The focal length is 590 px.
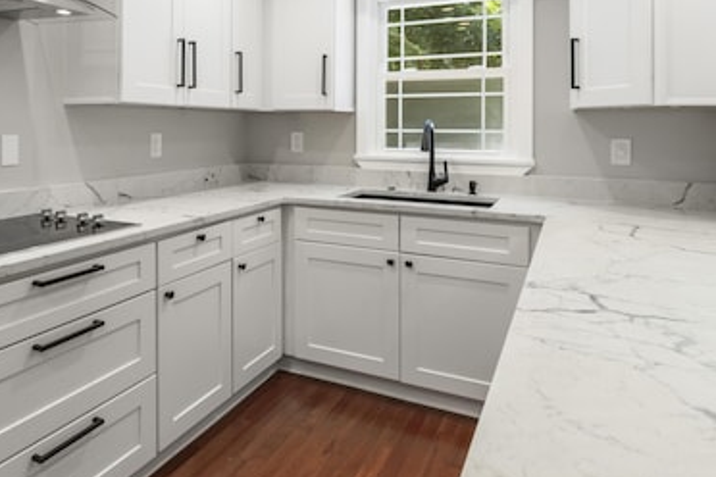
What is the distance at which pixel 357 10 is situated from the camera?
333cm

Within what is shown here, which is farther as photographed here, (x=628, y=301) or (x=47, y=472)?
(x=47, y=472)

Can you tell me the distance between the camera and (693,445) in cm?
71

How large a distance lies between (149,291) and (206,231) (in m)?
0.38

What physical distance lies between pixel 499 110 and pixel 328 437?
1.89 meters

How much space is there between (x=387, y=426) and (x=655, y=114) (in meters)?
1.84

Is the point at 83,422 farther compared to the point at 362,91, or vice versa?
the point at 362,91

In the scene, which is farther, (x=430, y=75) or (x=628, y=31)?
(x=430, y=75)

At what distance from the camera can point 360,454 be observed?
2359mm

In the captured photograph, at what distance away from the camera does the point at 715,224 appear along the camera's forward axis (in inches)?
91.6

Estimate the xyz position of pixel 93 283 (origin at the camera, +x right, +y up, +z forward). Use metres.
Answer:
(-0.80, -0.14, 1.73)

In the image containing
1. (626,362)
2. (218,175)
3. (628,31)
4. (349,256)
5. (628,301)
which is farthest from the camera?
(218,175)

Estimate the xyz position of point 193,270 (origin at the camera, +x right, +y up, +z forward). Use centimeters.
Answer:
(-63, -12, 220)

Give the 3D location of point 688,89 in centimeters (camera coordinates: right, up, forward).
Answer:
(120, 56, 225)

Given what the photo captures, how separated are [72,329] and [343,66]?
2122 mm

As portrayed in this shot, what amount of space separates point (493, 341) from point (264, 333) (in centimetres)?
104

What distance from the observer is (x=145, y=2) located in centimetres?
229

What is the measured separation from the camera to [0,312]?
4.73 feet

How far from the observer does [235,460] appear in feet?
7.43

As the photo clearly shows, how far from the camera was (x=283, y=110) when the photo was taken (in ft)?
10.7

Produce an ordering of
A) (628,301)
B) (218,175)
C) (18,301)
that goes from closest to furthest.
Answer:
(628,301) → (18,301) → (218,175)

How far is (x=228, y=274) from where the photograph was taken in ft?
8.04

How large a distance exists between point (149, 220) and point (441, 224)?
1242mm
